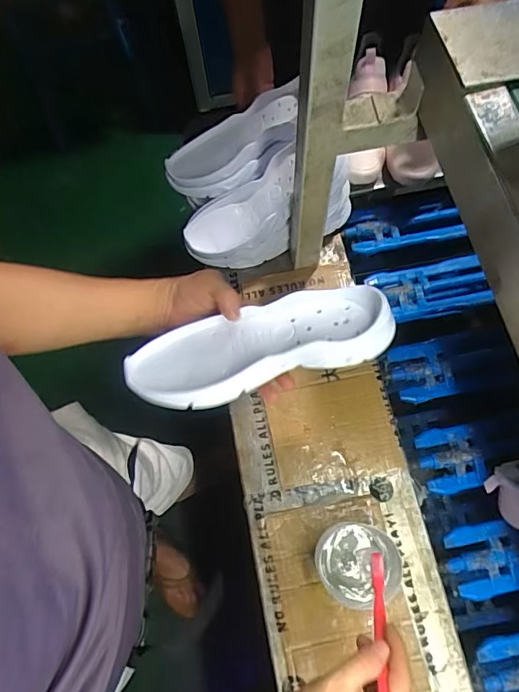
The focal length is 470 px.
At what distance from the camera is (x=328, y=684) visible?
0.37m

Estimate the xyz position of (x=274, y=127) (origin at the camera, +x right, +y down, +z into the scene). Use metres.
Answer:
(0.024, -0.332, 0.711)

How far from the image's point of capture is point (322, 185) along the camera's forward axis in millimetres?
577

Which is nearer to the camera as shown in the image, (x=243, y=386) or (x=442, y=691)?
(x=243, y=386)

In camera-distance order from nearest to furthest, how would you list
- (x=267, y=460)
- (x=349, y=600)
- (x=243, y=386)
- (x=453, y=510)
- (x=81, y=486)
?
(x=81, y=486) → (x=243, y=386) → (x=349, y=600) → (x=267, y=460) → (x=453, y=510)

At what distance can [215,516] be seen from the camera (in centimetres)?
133.4

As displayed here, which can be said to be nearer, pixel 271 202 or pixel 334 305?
pixel 334 305

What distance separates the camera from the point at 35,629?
0.28m

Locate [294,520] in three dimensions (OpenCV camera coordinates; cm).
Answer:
(4.8, 23.8, 63.7)

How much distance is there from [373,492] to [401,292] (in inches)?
13.24

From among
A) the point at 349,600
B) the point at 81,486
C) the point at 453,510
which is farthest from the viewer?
the point at 453,510

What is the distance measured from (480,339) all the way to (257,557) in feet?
1.69

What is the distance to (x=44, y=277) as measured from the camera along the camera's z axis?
48.8cm

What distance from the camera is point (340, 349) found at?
0.46 meters

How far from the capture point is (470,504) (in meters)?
0.85

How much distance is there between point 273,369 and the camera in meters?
0.47

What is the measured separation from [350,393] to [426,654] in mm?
341

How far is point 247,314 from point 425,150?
49.0cm

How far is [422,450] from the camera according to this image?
69.4cm

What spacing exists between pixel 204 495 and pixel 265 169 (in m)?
0.94

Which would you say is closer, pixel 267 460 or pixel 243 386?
pixel 243 386

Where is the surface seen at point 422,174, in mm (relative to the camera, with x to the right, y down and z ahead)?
(275, -288, 787)

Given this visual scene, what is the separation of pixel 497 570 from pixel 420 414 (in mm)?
309
